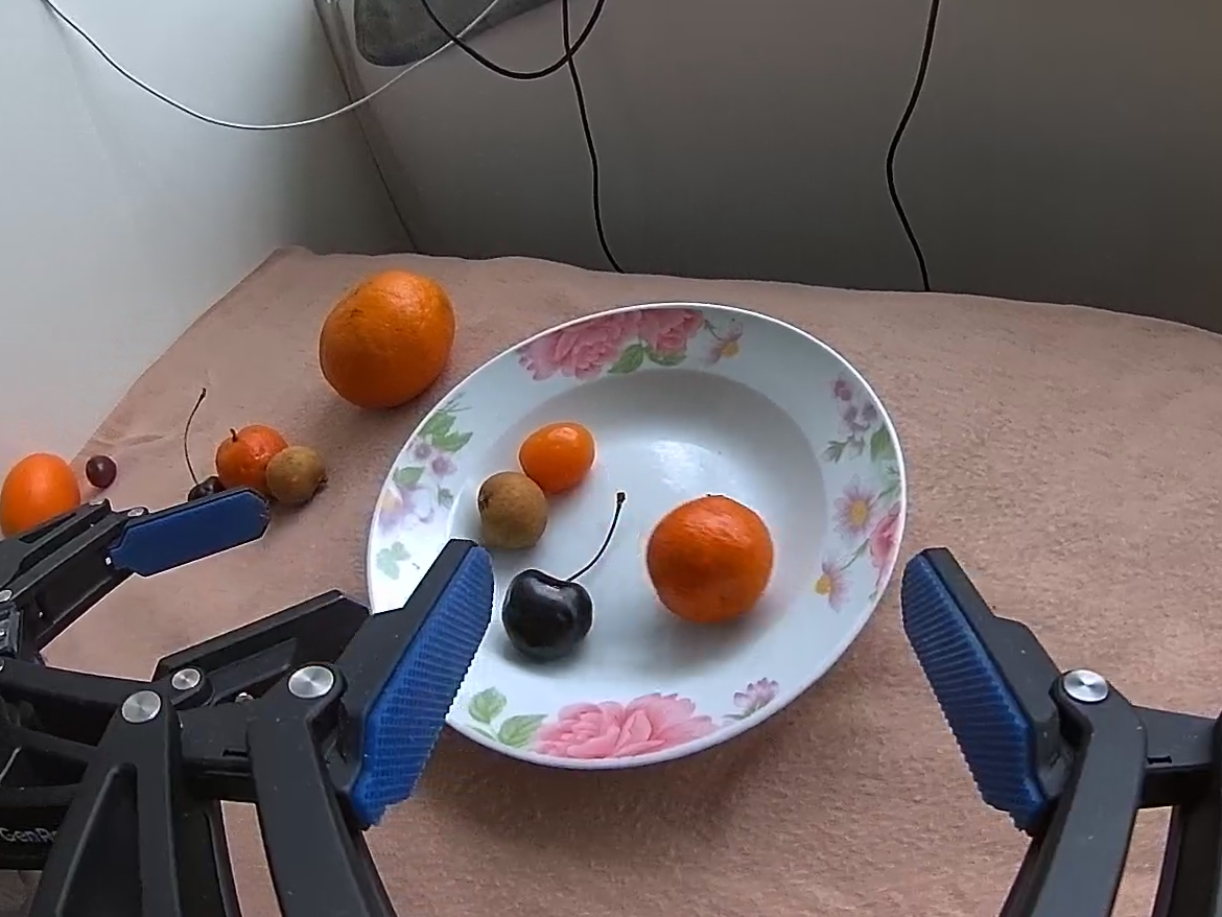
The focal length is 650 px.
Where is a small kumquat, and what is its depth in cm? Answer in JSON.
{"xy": [557, 455], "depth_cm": 22.8}
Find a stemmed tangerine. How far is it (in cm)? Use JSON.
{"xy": [711, 561], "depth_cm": 16.8}
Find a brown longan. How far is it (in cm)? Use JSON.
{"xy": [513, 508], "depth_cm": 20.9}
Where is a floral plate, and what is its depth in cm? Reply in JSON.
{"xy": [856, 394], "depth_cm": 21.1}
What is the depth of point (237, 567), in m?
0.235
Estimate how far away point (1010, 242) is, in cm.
38.1
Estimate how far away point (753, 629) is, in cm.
17.3
